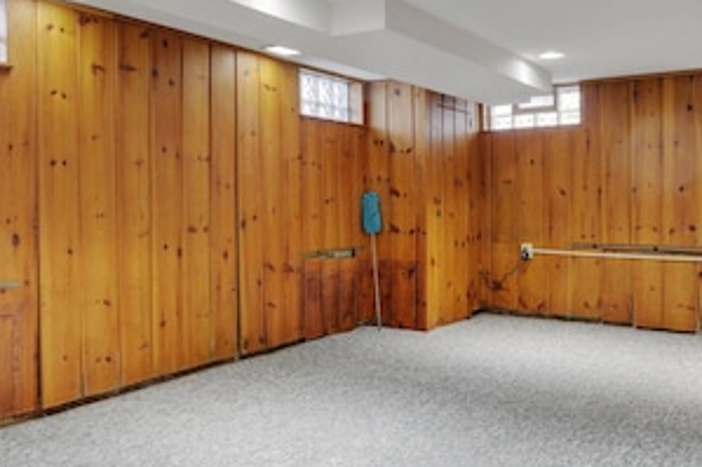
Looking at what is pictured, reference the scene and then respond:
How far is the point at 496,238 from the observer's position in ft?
26.6

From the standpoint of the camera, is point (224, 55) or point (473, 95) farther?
point (473, 95)

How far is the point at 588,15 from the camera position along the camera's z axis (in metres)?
4.76

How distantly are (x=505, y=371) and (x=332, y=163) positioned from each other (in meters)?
2.56

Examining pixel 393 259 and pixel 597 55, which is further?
pixel 393 259

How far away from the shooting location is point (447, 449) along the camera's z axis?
148 inches

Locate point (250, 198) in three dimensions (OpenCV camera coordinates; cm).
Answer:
(-85, -30, 582)

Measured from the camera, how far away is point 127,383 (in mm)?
4741

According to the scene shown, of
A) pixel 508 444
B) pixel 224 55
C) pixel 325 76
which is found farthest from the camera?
pixel 325 76

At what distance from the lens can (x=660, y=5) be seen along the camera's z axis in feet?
15.0

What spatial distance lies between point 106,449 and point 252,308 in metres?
2.32

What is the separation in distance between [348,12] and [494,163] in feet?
13.6

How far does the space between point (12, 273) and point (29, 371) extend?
23.5 inches

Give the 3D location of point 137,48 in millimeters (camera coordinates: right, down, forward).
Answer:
(-1477, -1278, 4711)

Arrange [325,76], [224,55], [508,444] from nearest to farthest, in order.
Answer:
1. [508,444]
2. [224,55]
3. [325,76]

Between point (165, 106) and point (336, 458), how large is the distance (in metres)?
2.73

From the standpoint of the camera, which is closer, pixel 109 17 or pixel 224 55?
pixel 109 17

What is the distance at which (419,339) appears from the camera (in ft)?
21.9

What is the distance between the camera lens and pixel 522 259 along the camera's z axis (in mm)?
7947

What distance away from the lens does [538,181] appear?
7.83 metres

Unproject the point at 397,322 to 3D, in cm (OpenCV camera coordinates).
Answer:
(44, 87, 721)

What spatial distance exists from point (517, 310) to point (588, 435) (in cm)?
403

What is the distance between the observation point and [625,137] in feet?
24.1
